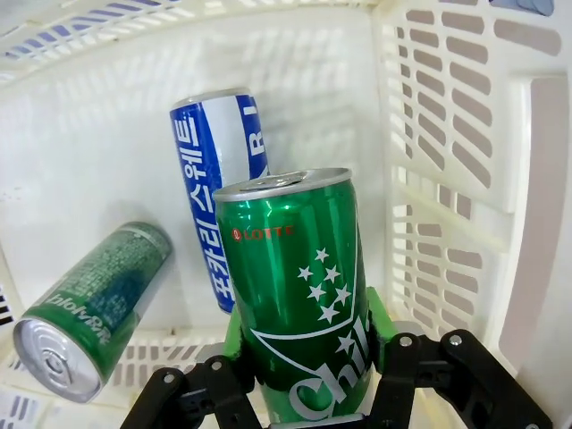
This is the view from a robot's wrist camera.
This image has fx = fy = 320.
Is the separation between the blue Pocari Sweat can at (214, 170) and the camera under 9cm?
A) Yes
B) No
B) No
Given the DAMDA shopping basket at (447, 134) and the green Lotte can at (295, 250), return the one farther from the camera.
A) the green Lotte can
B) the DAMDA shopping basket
B) the DAMDA shopping basket
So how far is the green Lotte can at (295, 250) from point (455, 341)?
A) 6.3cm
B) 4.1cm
A) 6.3cm
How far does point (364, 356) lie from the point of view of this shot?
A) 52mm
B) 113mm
B) 113mm
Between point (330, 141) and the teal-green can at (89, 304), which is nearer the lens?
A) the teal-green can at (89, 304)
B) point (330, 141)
A) the teal-green can at (89, 304)
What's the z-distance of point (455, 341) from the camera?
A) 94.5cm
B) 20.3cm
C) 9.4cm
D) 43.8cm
C) 9.4cm
